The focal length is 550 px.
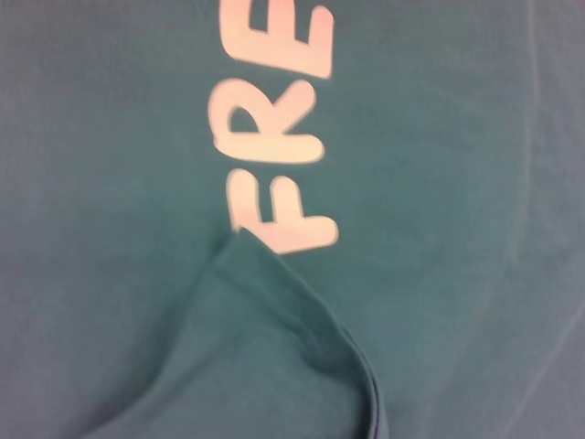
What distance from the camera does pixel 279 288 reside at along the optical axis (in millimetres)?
221

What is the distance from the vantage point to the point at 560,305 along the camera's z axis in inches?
12.36

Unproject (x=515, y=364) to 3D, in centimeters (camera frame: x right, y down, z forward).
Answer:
(11.3, 7.4, 28.9)

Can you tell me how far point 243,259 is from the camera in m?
0.214

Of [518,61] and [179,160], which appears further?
[518,61]

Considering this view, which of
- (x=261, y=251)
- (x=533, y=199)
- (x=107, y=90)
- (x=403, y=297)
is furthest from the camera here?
(x=533, y=199)

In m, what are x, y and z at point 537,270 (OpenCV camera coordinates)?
(0.132, 0.027, 0.306)

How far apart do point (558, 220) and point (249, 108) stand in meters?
0.200

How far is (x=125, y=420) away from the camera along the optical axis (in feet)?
0.609

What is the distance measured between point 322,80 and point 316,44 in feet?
0.051

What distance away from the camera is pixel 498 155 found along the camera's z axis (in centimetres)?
29.8

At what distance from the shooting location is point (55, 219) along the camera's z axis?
0.590 feet

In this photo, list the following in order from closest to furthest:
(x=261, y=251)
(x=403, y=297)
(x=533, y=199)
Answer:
(x=261, y=251), (x=403, y=297), (x=533, y=199)

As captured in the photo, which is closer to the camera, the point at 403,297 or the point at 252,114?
the point at 252,114

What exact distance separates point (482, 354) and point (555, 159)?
12.6 cm

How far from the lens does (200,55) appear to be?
211mm

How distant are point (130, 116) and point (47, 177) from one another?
3.5 cm

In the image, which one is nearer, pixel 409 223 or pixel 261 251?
pixel 261 251

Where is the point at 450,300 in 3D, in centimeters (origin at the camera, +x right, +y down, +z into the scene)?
(7.4, 3.8, 26.9)

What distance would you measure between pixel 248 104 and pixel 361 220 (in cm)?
7.1

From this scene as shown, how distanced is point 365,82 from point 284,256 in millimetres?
91

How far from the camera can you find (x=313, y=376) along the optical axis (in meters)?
0.226

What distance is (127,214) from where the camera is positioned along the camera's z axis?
192mm
